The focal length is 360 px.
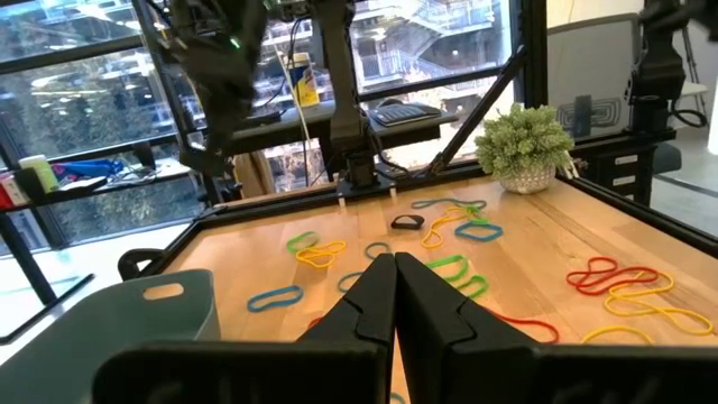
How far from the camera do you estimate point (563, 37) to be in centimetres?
123.7

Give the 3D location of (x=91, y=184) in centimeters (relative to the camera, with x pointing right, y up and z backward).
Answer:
(-160.1, 12.7, -212.6)

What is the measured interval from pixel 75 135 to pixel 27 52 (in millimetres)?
641

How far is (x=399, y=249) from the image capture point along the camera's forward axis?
1.740 feet

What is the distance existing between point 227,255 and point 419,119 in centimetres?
63.8

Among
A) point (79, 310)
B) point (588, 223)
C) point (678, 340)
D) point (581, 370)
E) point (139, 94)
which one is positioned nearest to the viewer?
point (581, 370)

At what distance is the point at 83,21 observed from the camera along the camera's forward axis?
8.662ft

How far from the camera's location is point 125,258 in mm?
607

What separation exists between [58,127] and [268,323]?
3.41 meters

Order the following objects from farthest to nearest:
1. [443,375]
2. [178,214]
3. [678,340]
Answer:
[178,214]
[678,340]
[443,375]

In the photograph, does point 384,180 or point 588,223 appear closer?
point 588,223

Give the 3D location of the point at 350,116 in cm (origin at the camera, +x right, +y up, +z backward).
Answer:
(-2.3, 17.5, -70.7)

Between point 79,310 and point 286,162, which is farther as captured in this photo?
point 286,162

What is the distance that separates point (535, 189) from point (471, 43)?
2374 millimetres

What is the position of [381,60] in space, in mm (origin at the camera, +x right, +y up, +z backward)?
(142, 1055, -2621)

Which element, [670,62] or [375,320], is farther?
[670,62]

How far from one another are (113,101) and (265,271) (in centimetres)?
302.8

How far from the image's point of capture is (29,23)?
262.3 centimetres

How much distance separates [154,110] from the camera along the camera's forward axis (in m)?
2.85

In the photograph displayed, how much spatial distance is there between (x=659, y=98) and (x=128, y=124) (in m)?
3.29

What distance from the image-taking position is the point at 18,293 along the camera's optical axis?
9.127 feet

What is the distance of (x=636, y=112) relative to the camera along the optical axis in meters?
0.71

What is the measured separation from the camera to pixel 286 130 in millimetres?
1058
